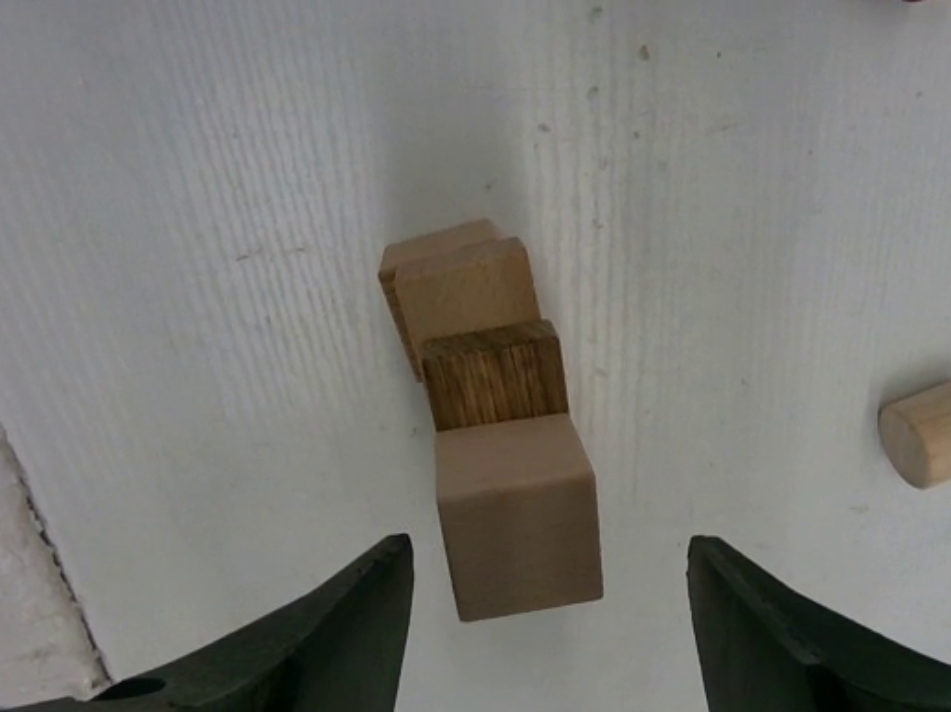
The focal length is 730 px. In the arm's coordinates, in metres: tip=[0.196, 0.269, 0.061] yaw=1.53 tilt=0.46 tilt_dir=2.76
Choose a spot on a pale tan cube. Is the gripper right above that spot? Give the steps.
Pale tan cube: pixel (517, 514)
Going straight down, the gripper lands at: (556, 532)
Error right in the image ≈ -0.008 m
Error up in the image ≈ 0.010 m
Image right, in the arm's axes = (cos(yaw), sin(yaw)) = (cos(1.53), sin(1.53)) = (0.041, 0.999)
Image up, in the arm's axes = (-sin(yaw), cos(yaw)) = (-0.999, 0.041)
Move = error right × image right + error up × image up = -0.008 × (0.041, 0.999) + 0.010 × (-0.999, 0.041) = (-0.010, -0.008) m
Target = tip + move = (0.196, 0.269) + (-0.010, -0.008) = (0.186, 0.261) m
Length of the move = √((-0.010)² + (-0.008)²) = 0.013 m
Lined up (within 0.02 m)? 0.013 < 0.02, so yes
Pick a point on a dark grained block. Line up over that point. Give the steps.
Dark grained block: pixel (493, 374)
Going straight down, the gripper lands at: (556, 532)
Error right in the image ≈ -0.010 m
Error up in the image ≈ 0.027 m
Image right, in the arm's axes = (cos(yaw), sin(yaw)) = (cos(1.53), sin(1.53)) = (0.041, 0.999)
Image up, in the arm's axes = (-sin(yaw), cos(yaw)) = (-0.999, 0.041)
Move = error right × image right + error up × image up = -0.010 × (0.041, 0.999) + 0.027 × (-0.999, 0.041) = (-0.027, -0.009) m
Target = tip + move = (0.196, 0.269) + (-0.027, -0.009) = (0.169, 0.260) m
Length of the move = √((-0.027)² + (-0.009)²) = 0.028 m
Lined up already (within 0.02 m)? 0.028 ≥ 0.02, so no
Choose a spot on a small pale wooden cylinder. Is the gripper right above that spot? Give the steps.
Small pale wooden cylinder: pixel (946, 429)
Going straight down, the gripper lands at: (556, 532)
Error right in the image ≈ 0.131 m
Error up in the image ≈ -0.012 m, ignoring height (the point only appears above the landing spot because of the viewpoint)
Image right, in the arm's axes = (cos(yaw), sin(yaw)) = (cos(1.53), sin(1.53)) = (0.041, 0.999)
Image up, in the arm's axes = (-sin(yaw), cos(yaw)) = (-0.999, 0.041)
Move = error right × image right + error up × image up = 0.131 × (0.041, 0.999) + (-0.012) × (-0.999, 0.041) = (0.017, 0.130) m
Target = tip + move = (0.196, 0.269) + (0.017, 0.130) = (0.213, 0.399) m
Length of the move = √(0.017² + 0.130²) = 0.131 m
Lined up (within 0.02 m)? 0.131 ≥ 0.02, so no
